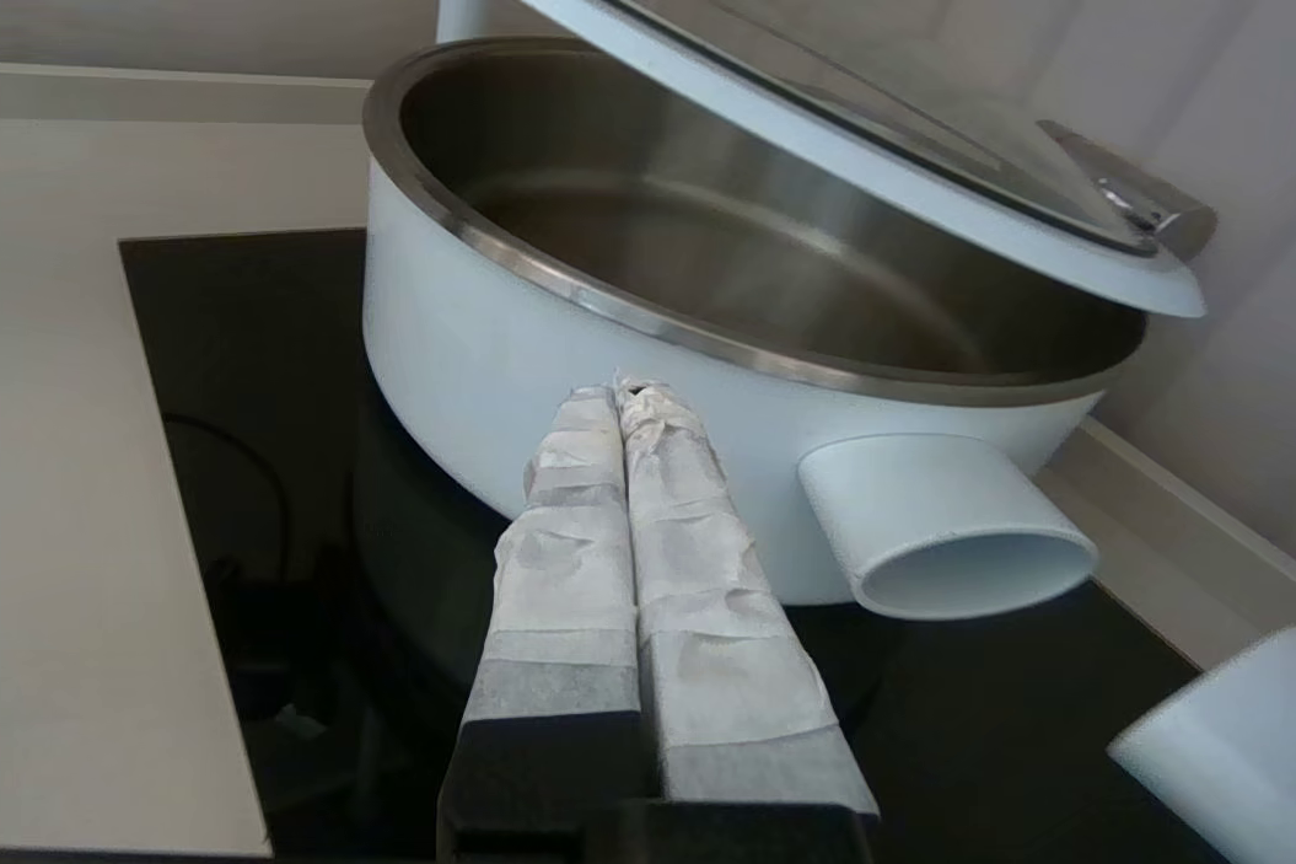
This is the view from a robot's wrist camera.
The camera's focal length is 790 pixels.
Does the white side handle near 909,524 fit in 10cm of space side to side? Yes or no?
Yes
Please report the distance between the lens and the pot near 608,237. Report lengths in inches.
18.1in
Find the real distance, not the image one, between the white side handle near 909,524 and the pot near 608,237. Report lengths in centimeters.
29.7cm
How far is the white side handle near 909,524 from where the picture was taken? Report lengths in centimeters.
20.8cm
